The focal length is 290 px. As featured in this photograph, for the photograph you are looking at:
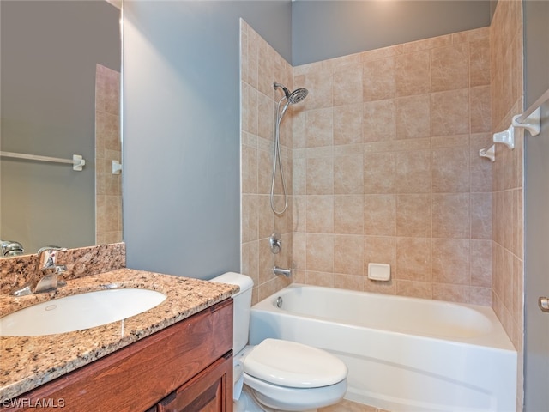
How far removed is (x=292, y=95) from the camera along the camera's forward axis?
2.11m

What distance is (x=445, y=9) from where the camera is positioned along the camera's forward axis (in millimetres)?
2033

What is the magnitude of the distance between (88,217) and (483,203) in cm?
224

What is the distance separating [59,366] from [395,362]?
155cm

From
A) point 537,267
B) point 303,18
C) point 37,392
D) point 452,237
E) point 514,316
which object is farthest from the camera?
point 303,18

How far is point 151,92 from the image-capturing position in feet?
4.14

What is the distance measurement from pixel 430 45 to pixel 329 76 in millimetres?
724

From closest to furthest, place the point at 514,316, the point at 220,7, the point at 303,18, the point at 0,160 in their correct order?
the point at 0,160 < the point at 514,316 < the point at 220,7 < the point at 303,18

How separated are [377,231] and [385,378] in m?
1.00

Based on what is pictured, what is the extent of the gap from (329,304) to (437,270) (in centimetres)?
82

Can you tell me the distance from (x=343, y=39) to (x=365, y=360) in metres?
2.30

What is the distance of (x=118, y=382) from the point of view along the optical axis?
0.57 meters

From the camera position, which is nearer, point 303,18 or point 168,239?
point 168,239

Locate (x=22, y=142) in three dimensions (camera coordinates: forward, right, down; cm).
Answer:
(89, -76, -19)

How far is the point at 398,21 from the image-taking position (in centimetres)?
216

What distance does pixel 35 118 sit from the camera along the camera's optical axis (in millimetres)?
923

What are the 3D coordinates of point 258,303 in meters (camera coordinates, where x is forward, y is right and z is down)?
(1.96, -0.11, 0.65)

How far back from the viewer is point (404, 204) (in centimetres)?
214

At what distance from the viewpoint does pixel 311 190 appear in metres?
2.45

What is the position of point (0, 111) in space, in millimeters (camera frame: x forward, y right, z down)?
(836, -785, -271)

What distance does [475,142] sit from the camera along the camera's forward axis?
1954mm

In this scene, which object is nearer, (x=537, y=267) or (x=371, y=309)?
(x=537, y=267)

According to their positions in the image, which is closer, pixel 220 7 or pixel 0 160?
pixel 0 160
